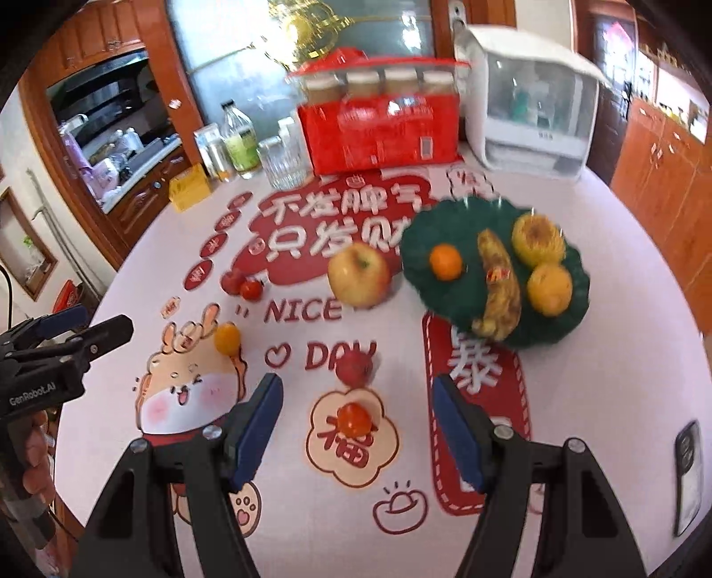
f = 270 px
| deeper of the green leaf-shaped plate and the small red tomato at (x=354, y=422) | green leaf-shaped plate |
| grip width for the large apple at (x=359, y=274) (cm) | 6 |
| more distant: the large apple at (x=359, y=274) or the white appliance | white appliance |
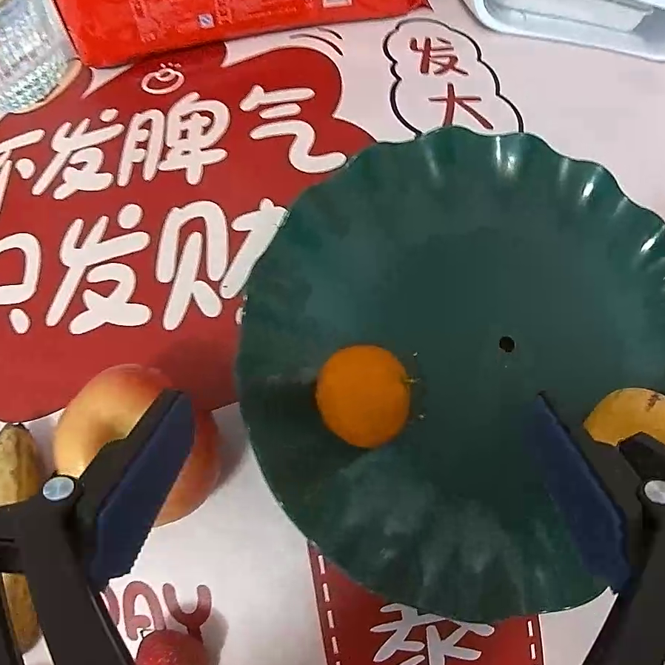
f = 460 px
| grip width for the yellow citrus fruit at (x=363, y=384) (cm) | 4 |
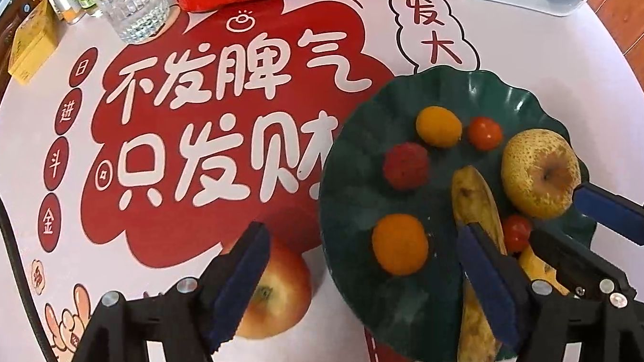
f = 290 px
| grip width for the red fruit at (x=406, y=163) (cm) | 3 |
